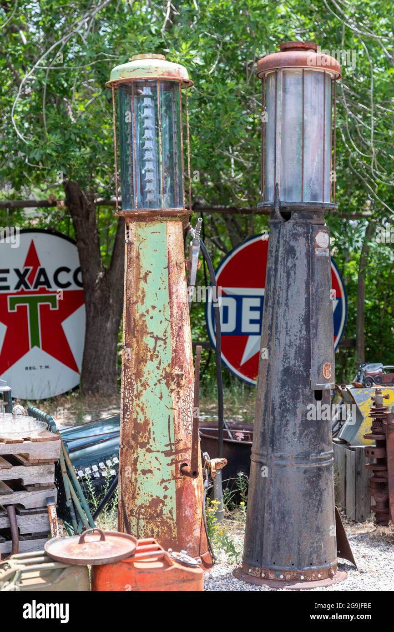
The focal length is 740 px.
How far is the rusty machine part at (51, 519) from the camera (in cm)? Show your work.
Opposite edges: (50, 496), (54, 537)
Physical size ≈ 21.5 cm
Size in pixels = √((54 - 50)² + (537 - 496)²) = 41 px
Distance from the camera = focal length · physical size / size in pixels = 740 · 21.5 / 41 = 388.0 cm
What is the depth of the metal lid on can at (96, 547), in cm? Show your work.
Opposite edges: (44, 550), (138, 542)
Physical size ≈ 39.1 cm
Size in pixels = √((138 - 44)² + (550 - 542)²) = 94 px
Distance from the camera = focal length · physical size / size in pixels = 740 · 39.1 / 94 = 307.8 cm
